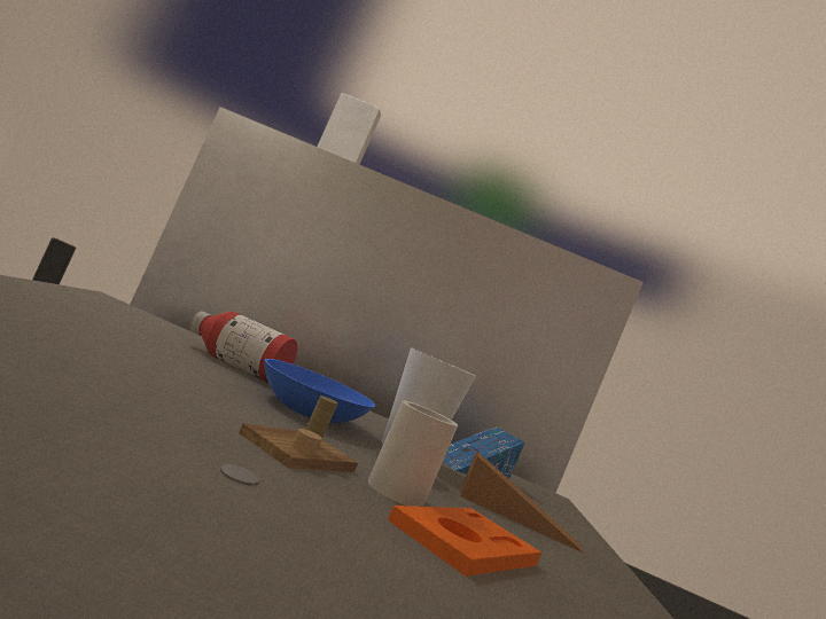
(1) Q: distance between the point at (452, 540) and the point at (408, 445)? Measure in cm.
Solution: 9.5
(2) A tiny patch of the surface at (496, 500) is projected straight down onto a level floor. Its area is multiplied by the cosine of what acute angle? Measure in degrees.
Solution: 90
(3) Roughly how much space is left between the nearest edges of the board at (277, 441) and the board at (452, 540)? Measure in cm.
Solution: 7.7
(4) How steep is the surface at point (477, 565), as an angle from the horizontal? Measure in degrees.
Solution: 89
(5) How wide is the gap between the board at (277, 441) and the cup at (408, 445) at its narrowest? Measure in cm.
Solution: 1.4
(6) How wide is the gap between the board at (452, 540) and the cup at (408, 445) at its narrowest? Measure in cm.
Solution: 2.0
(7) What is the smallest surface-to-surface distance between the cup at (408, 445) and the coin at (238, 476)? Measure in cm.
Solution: 12.0
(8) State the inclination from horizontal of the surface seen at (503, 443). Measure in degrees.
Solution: 33
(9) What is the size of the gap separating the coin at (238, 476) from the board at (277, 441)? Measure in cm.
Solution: 5.0
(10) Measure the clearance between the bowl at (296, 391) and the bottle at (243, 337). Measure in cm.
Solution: 1.2
